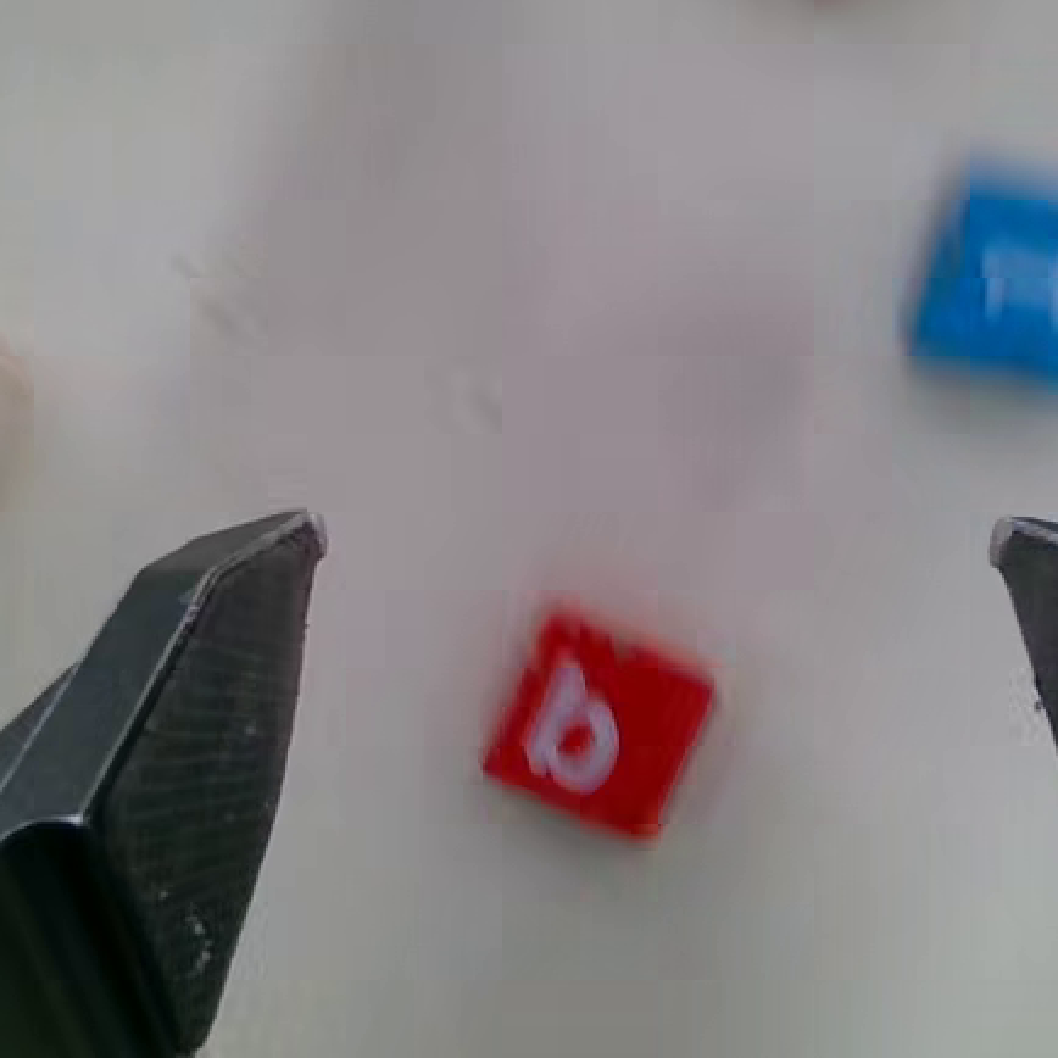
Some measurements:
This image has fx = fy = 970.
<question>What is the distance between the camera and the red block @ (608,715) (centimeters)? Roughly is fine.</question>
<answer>It's roughly 16 cm from the lens.</answer>
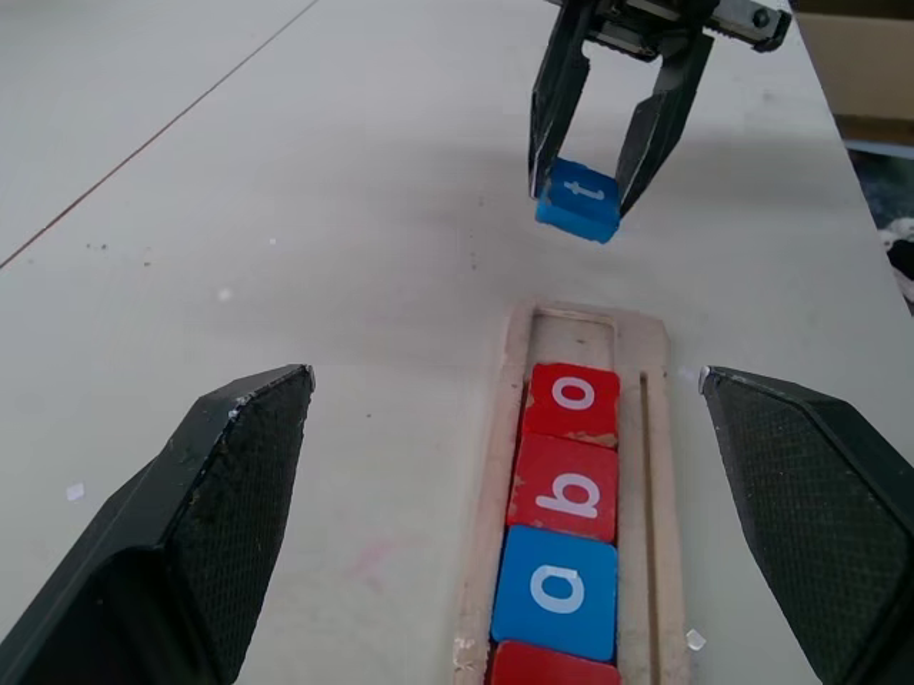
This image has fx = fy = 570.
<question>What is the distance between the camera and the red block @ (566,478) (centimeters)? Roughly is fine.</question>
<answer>It's roughly 17 cm from the lens.</answer>
